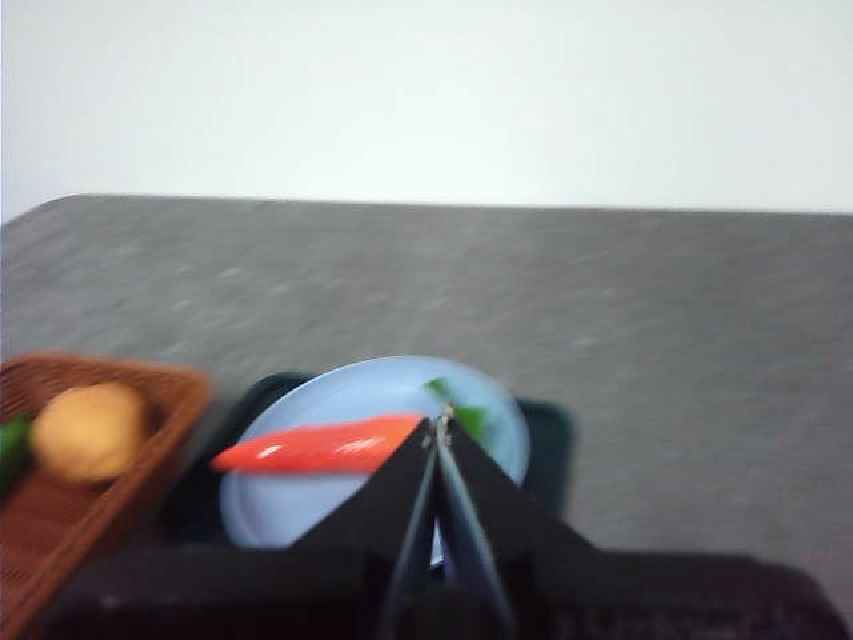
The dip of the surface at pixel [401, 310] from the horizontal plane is 0 degrees.
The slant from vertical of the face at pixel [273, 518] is 73 degrees.
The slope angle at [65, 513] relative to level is 1 degree.
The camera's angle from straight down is 55 degrees.
